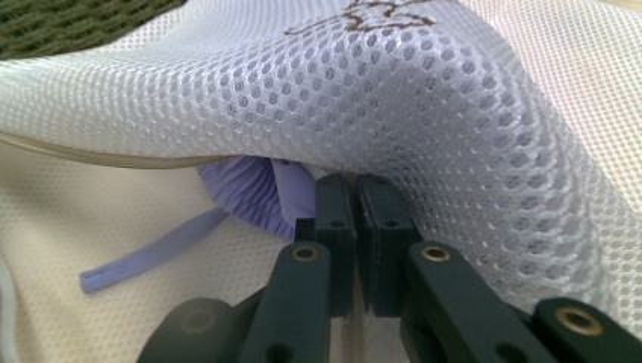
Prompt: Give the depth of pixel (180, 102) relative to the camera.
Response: The camera is 9.5 centimeters from pixel (180, 102).

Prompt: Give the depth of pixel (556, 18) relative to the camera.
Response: The camera is 24.0 centimeters from pixel (556, 18).

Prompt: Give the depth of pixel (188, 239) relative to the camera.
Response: The camera is 15.7 centimeters from pixel (188, 239).

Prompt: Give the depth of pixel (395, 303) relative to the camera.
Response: The camera is 7.9 centimeters from pixel (395, 303).

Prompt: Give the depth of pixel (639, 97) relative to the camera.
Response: The camera is 18.9 centimeters from pixel (639, 97).

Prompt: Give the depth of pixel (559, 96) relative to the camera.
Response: The camera is 19.7 centimeters from pixel (559, 96).

